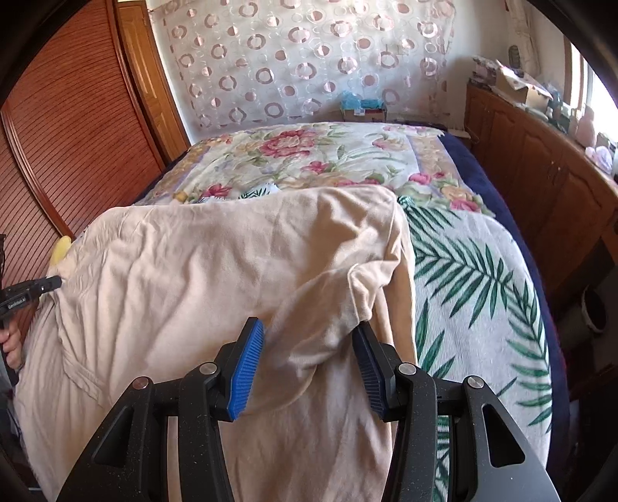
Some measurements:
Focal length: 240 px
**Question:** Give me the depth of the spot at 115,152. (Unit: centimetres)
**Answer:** 74.5 centimetres.

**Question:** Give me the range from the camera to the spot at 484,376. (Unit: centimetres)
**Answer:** 12.9 centimetres.

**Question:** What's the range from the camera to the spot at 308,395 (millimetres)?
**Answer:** 118 millimetres.

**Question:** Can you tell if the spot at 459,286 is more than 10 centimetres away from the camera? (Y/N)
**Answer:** Y.

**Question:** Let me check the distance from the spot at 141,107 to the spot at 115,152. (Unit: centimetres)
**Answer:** 30.3 centimetres.

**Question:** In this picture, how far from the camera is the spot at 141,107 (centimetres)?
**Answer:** 81.3 centimetres.

